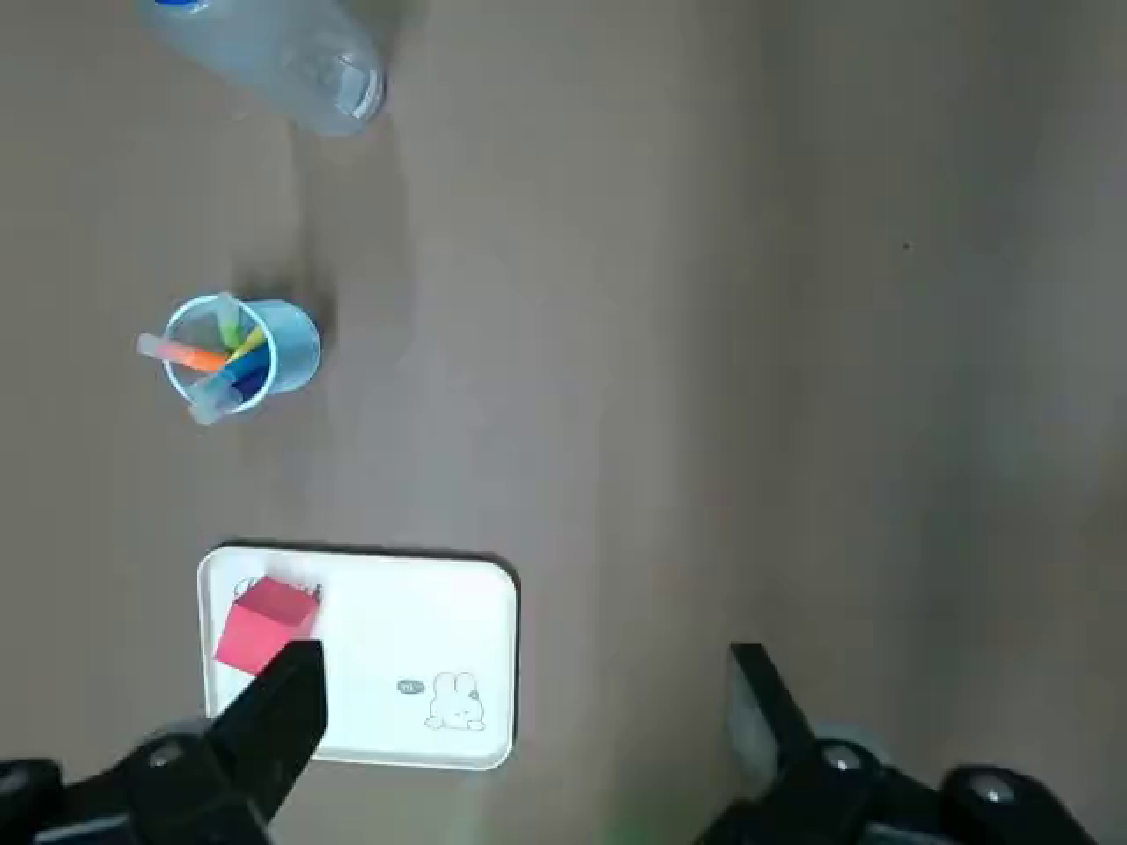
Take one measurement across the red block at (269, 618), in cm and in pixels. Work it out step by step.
Physical size ≈ 8.8 cm
Edges: (250, 675), (283, 580)
Size in the image = √((283 - 250)² + (675 - 580)²) = 101 px
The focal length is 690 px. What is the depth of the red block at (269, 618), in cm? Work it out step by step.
Distance = focal length · physical size / size in the image = 690 · 8.8 / 101 = 60.1 cm
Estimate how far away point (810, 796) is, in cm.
8.7
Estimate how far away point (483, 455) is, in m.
0.625
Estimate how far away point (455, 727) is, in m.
0.678
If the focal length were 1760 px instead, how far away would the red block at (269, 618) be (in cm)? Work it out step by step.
Distance = focal length · physical size / size in the image = 1760 · 8.8 / 101 = 153.3 cm
